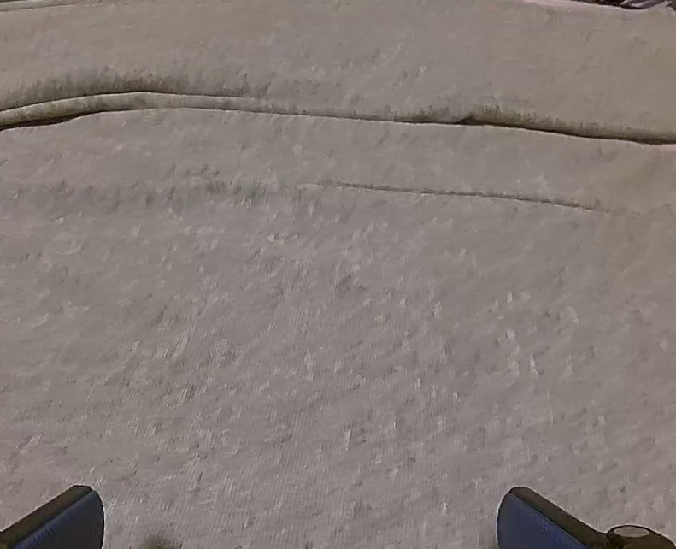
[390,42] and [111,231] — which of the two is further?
[390,42]

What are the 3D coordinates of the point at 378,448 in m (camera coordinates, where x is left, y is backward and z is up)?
(-0.014, -0.217, -0.060)

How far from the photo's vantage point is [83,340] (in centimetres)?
24.6

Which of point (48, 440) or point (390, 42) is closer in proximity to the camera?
point (48, 440)

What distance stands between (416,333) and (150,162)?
0.566 feet

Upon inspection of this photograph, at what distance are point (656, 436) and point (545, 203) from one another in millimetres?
145

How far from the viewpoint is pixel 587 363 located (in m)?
0.25

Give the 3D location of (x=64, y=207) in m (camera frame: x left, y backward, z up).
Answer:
(0.138, -0.307, 0.037)

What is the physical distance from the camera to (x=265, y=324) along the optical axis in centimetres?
25.7

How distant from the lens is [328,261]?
0.935 feet

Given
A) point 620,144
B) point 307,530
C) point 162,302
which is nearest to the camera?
point 307,530

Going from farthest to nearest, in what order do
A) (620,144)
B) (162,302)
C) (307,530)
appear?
(620,144), (162,302), (307,530)

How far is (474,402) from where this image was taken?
233mm

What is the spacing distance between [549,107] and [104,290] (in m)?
0.30

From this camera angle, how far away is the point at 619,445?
0.724 ft

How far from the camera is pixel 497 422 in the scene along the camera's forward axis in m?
0.23

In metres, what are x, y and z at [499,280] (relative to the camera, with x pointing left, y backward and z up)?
(-0.072, -0.280, -0.002)

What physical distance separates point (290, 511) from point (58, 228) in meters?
0.19

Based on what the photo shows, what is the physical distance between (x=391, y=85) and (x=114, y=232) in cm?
20.8

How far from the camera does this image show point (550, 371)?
24.5 centimetres

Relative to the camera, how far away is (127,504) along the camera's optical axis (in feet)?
0.64

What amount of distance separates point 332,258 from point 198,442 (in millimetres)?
107

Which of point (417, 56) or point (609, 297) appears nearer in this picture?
point (609, 297)
